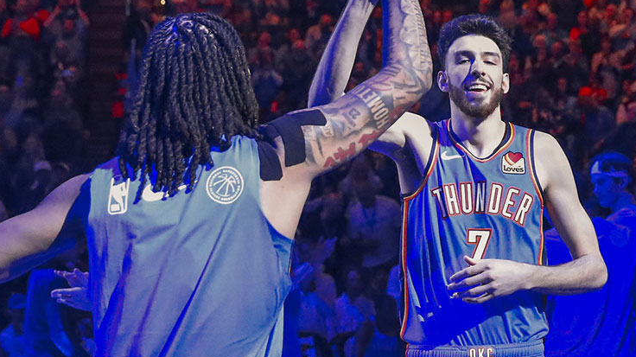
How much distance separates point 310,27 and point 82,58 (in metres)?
2.87

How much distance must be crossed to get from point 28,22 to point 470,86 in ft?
33.1

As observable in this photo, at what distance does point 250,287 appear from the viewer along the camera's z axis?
2.39 meters

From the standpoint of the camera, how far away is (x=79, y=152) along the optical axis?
11345mm

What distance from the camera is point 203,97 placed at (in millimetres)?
2478

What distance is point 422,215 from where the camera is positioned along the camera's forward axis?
3864 mm

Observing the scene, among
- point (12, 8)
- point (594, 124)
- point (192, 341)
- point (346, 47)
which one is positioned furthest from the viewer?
point (12, 8)

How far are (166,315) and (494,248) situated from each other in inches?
68.8

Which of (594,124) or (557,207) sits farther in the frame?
(594,124)

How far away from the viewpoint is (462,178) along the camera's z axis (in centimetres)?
389

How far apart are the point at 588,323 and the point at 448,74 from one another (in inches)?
88.0

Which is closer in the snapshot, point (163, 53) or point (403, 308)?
point (163, 53)

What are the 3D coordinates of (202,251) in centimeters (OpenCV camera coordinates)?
(-27, 17, 238)

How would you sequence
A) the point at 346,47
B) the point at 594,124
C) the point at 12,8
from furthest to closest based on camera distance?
the point at 12,8, the point at 594,124, the point at 346,47

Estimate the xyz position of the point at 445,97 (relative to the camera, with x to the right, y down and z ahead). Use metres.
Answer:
(1.49, -0.95, 11.96)

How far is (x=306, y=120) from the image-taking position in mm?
2533

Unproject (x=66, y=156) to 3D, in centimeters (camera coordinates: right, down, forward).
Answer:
(-272, -23, 1121)

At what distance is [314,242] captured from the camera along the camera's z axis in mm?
9443

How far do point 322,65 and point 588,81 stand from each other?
9.56 metres

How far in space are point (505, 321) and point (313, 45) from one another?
9224 mm

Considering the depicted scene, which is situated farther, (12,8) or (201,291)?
(12,8)

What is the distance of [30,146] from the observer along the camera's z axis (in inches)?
421

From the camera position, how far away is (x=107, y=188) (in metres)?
2.44
